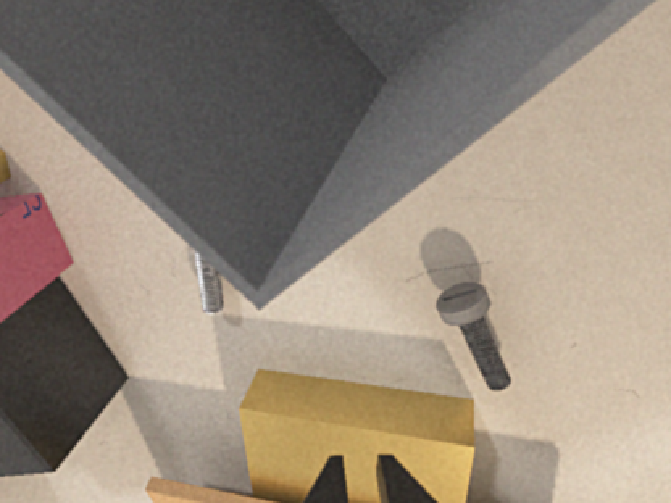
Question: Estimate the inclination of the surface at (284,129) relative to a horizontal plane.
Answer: 90 degrees.

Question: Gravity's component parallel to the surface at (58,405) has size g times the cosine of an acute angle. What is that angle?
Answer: 0 degrees.

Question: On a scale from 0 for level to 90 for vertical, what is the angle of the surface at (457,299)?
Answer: 89 degrees.

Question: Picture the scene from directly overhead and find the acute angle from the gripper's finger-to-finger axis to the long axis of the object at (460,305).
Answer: 60 degrees.

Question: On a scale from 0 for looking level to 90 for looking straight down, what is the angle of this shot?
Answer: 59 degrees.

